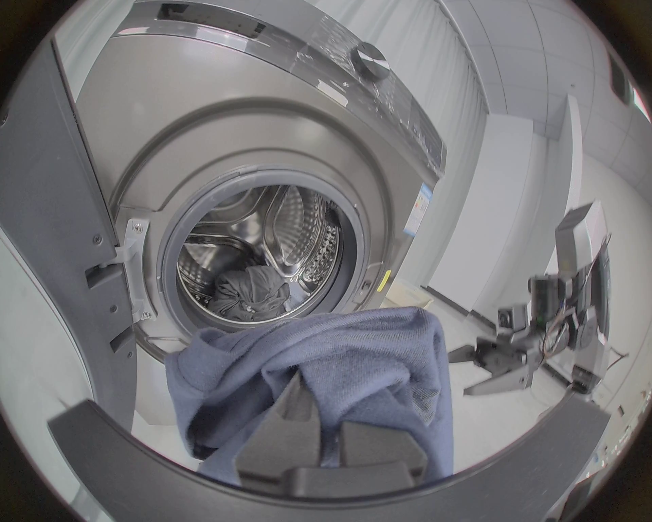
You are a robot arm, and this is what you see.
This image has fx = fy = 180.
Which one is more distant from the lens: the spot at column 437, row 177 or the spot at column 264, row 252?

spot at column 264, row 252

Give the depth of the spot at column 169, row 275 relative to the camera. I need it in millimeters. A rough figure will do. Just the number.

161

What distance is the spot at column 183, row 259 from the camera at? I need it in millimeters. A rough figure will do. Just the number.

399

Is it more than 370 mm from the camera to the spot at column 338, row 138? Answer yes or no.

No.

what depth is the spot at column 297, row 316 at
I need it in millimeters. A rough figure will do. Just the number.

389

